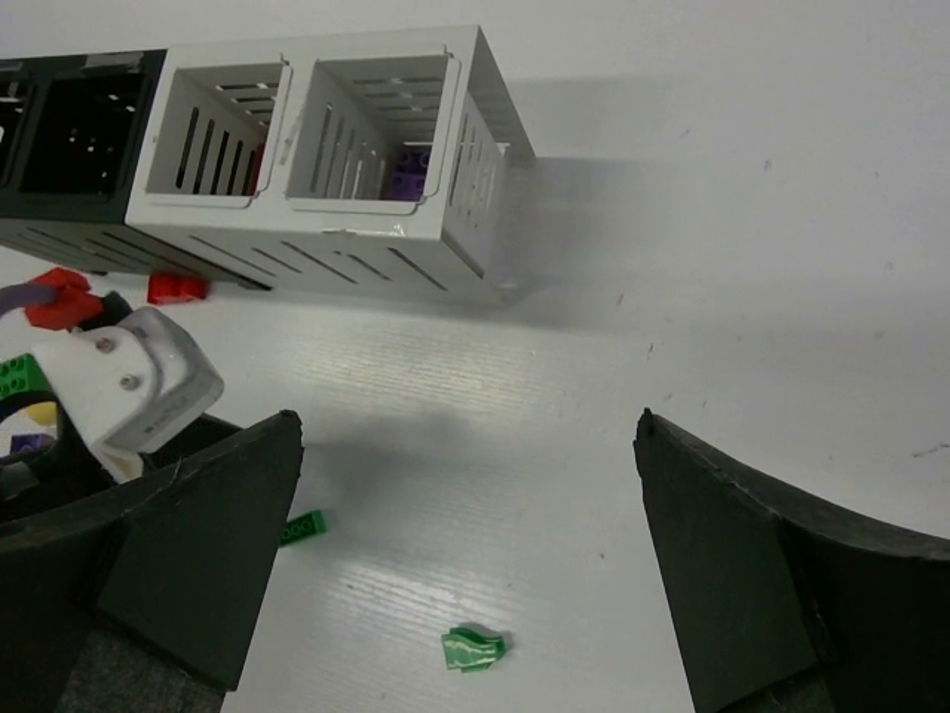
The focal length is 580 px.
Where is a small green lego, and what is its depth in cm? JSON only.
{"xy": [469, 652], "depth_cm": 33.4}
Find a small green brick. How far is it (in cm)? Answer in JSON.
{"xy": [308, 526], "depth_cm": 38.5}
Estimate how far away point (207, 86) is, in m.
0.336
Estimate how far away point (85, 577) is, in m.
0.071
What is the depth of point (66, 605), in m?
0.068
